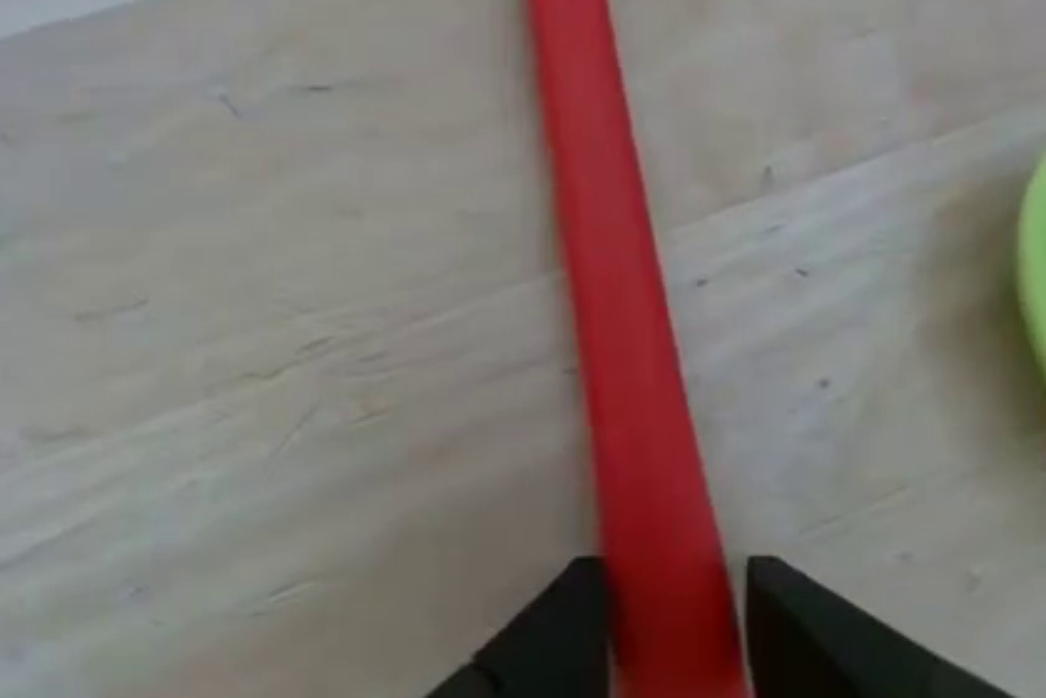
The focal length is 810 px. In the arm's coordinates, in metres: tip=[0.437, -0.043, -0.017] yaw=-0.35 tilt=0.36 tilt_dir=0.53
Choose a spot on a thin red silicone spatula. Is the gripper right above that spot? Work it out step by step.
Thin red silicone spatula: at (633, 415)
Where the gripper would land: (669, 585)
Error right in the image ≈ -0.009 m
Error up in the image ≈ 0.023 m
Image right, in the arm's axes = (cos(yaw), sin(yaw)) = (cos(-0.35), sin(-0.35)) = (0.939, -0.343)
Image up, in the arm's axes = (-sin(yaw), cos(yaw)) = (0.343, 0.939)
Move = error right * image right + error up * image up = -0.009 * (0.939, -0.343) + 0.023 * (0.343, 0.939) = (-0.001, 0.025) m
New position = tip + move = (0.437, -0.043) + (-0.001, 0.025) = (0.436, -0.018) m
Length of the move = sqrt((-0.001)^2 + 0.025^2) = 0.025 m
Lined up (within 0.02 m)? 0.025 >= 0.02, so no
